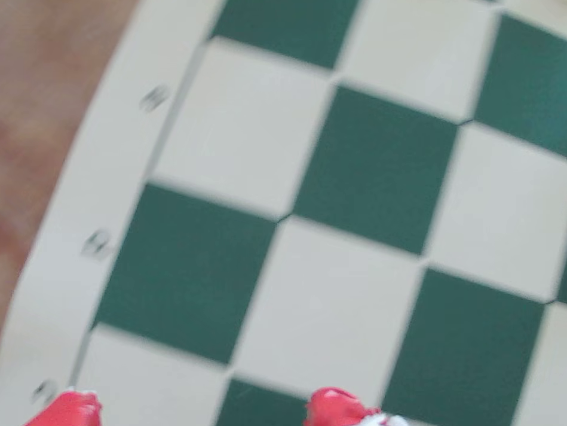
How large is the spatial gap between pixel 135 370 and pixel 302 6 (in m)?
0.106

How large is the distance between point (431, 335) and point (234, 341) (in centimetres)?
4.8

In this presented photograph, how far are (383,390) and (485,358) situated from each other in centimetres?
2.8

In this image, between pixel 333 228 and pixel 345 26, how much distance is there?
0.056 meters

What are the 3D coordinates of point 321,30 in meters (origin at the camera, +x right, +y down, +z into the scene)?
(0.011, -0.049, 0.194)

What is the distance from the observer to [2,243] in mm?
181

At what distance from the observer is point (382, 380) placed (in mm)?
175

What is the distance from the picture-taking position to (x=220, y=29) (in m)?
0.193

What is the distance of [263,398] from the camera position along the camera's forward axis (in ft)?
0.567

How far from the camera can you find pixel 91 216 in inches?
7.16

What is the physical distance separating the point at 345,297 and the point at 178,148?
0.056 m

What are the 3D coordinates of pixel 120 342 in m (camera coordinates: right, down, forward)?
(-0.039, 0.031, 0.175)

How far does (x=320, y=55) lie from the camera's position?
0.630 feet

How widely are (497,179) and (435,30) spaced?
0.045 metres

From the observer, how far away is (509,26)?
196 mm

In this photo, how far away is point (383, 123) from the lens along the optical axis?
0.189 meters

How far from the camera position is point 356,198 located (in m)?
0.184

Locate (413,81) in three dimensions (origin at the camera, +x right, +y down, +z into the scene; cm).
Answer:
(3.5, -3.5, 19.1)
